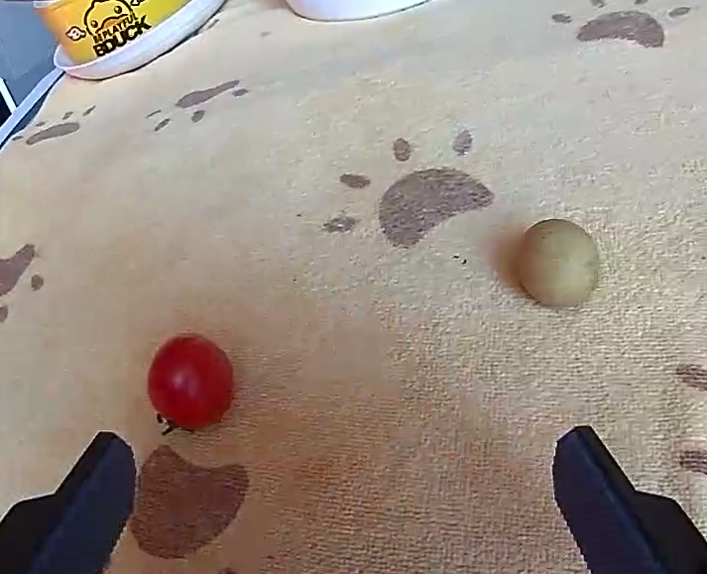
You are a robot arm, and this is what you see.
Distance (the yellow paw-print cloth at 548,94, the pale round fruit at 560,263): 4.6 in
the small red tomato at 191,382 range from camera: 7.1 in
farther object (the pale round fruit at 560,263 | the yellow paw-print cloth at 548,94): the yellow paw-print cloth
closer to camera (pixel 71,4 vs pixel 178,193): pixel 178,193
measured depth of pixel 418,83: 11.2 in
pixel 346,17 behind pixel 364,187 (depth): 4.5 in
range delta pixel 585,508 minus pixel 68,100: -13.9 in
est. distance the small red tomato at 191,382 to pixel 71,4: 14.5 in
